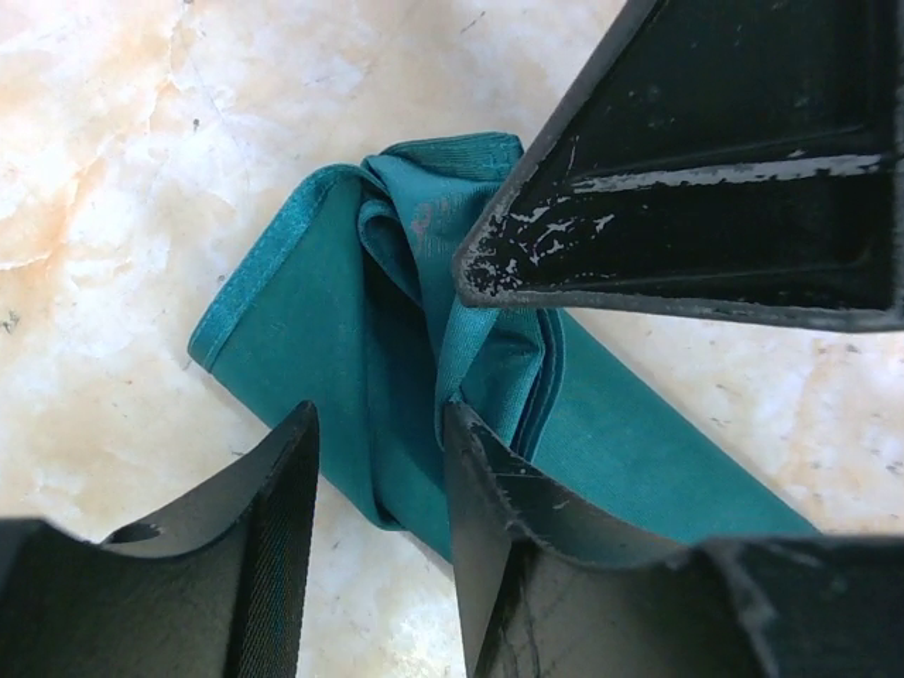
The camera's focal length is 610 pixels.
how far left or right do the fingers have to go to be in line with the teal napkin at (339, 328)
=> About 1.1cm left, I think.
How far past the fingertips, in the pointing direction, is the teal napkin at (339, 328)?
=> 2.8cm ahead.
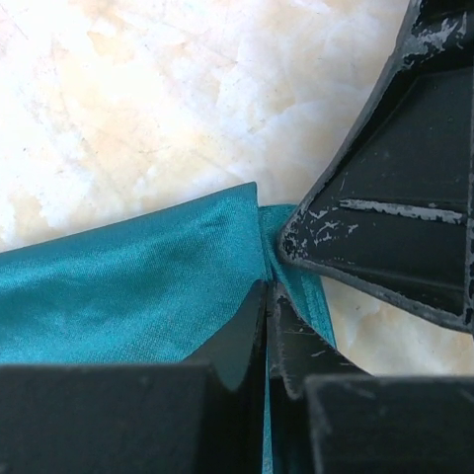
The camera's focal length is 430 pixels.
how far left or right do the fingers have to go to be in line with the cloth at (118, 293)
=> About 5.8cm left, I think.
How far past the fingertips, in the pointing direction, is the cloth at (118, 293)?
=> 0.8cm ahead.
